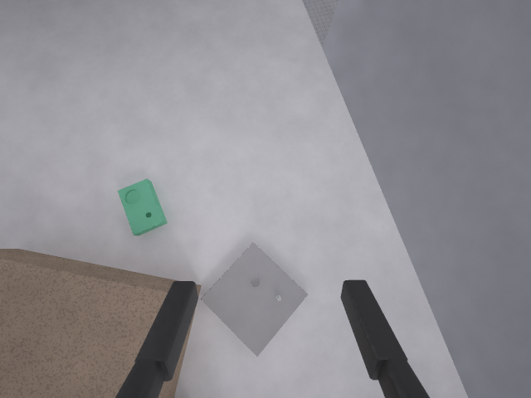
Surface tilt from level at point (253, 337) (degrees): 0
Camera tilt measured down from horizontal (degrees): 78
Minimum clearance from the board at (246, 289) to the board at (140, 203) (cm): 10
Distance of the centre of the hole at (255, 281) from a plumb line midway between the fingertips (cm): 2
